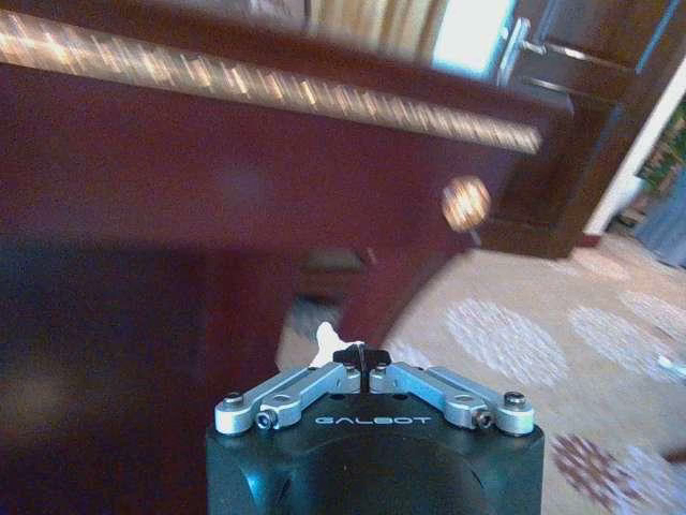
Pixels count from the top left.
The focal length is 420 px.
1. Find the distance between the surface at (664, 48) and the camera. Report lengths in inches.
Looks like 68.6 inches.
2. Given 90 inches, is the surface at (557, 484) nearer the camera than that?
Yes.
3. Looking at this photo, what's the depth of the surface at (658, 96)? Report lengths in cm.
Roughly 185.8 centimetres.
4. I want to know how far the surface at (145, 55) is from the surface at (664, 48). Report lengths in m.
About 2.249 metres apart.
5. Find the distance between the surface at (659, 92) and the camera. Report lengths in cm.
I'd say 184.9 centimetres.
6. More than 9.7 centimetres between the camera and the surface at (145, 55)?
Yes.
